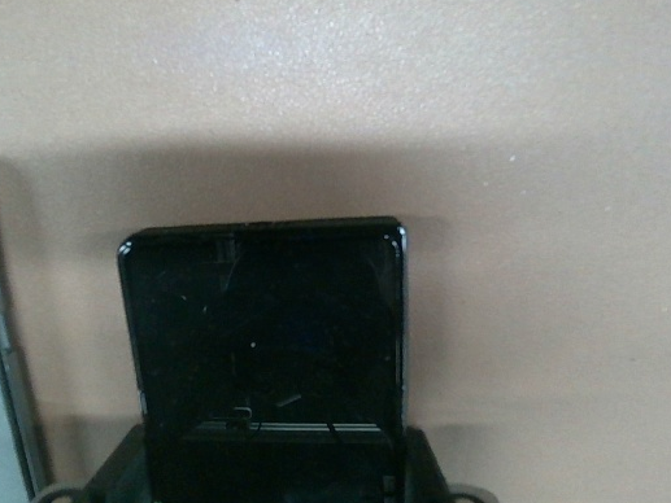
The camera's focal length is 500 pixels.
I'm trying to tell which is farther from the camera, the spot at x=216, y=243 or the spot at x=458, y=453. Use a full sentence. Out of the spot at x=216, y=243 and the spot at x=458, y=453, the one further from the camera is the spot at x=458, y=453.
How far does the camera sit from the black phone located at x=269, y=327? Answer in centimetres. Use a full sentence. Seen from the camera, the black phone located at x=269, y=327 lies at a depth of 12.4cm.
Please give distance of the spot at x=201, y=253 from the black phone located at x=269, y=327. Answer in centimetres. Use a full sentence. The Euclidean distance from the spot at x=201, y=253 to the black phone located at x=269, y=327 measures 2.5cm.
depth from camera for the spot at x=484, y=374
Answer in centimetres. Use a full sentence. The z-distance from the camera to the spot at x=484, y=374 is 14.3cm.
